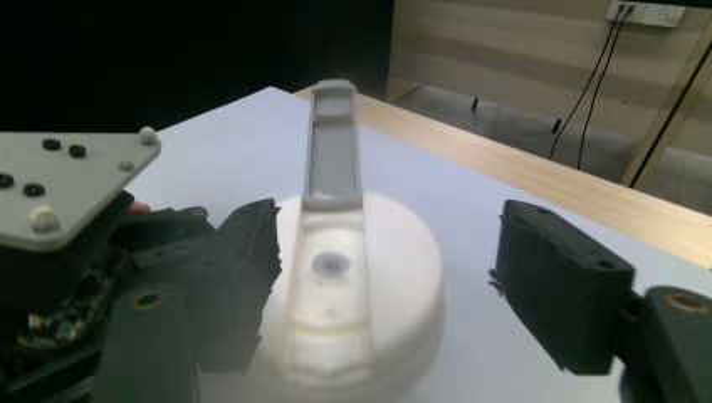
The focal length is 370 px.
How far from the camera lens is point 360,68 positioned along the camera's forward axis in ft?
3.935

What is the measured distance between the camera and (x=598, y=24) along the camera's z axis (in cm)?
110.4

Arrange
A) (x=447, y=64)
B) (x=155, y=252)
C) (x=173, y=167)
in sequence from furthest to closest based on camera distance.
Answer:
(x=447, y=64)
(x=173, y=167)
(x=155, y=252)

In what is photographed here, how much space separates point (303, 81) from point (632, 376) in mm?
1041

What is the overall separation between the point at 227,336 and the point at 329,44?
1088 mm

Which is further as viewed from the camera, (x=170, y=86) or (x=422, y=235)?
(x=170, y=86)

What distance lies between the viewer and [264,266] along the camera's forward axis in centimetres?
8.7

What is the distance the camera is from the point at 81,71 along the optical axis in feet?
1.980

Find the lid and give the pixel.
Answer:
[361, 284]

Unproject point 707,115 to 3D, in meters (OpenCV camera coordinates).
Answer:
(1.034, -0.252, 1.067)

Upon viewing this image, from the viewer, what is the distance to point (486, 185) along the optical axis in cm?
33.8

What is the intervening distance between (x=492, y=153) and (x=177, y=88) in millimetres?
638

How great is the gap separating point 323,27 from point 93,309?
101.1cm

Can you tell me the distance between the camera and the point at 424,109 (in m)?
1.973

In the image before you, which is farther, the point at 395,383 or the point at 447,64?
the point at 447,64

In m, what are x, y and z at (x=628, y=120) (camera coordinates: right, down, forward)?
(0.899, -0.266, 1.191)

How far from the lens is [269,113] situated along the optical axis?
0.471 m

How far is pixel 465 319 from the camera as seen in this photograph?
23.2 cm
